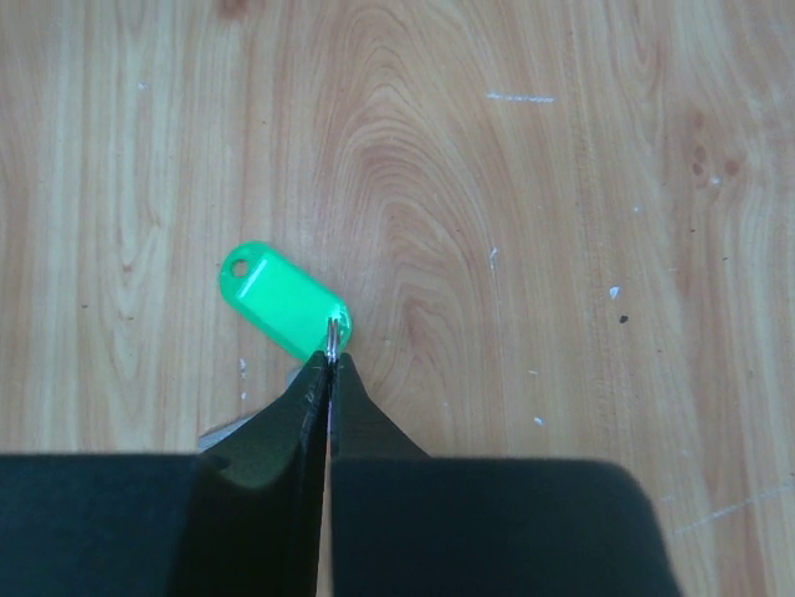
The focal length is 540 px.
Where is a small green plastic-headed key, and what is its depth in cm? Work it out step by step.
Pixel: (278, 297)
Endpoints: (263, 330), (307, 274)
Apparent size = sqrt((307 - 263)^2 + (330 - 274)^2) = 71 px
Real size ≈ 2.2 cm
Distance from the camera = focal length * real size / apparent size = 540 * 2.2 / 71 = 16.7 cm
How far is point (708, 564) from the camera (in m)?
0.16
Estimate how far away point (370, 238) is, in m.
0.17
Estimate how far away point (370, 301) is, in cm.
17.0
